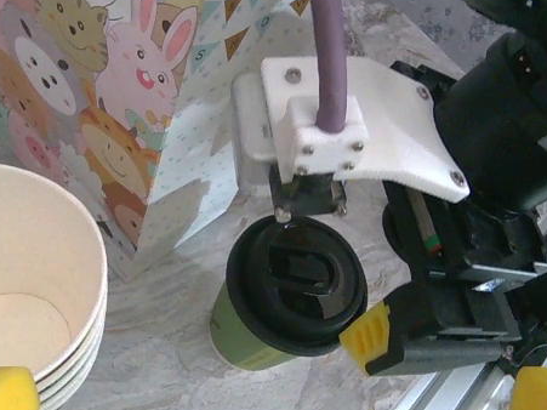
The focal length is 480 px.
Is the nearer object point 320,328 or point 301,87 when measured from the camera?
point 301,87

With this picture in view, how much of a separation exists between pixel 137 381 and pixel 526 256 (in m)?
0.259

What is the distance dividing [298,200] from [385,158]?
31 millimetres

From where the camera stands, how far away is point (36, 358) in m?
0.242

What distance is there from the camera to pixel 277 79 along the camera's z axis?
0.521 ft

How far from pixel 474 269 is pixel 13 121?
323 mm

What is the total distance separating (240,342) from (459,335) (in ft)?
0.500

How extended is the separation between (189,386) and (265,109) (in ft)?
0.812

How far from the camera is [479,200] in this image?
0.176 metres

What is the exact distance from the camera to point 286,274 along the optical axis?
0.877 feet

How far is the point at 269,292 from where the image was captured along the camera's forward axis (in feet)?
0.843

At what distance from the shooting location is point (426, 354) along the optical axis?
17.8 centimetres

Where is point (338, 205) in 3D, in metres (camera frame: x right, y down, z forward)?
(0.023, 0.000, 0.165)

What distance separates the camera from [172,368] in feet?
1.108

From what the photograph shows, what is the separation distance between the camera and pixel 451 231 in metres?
0.164

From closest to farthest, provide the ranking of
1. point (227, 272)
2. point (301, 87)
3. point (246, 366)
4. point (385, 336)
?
point (301, 87) < point (385, 336) < point (227, 272) < point (246, 366)

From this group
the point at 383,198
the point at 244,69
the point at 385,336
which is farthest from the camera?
the point at 383,198

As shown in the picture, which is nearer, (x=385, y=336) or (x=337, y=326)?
(x=385, y=336)

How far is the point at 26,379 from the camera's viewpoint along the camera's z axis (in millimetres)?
90

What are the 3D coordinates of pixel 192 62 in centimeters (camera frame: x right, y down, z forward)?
(-3.2, -5.6, 18.8)

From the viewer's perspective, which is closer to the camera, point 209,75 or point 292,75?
point 292,75

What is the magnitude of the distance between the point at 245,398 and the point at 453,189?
0.815ft

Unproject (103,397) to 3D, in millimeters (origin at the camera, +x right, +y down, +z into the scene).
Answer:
(-113, 128, 312)
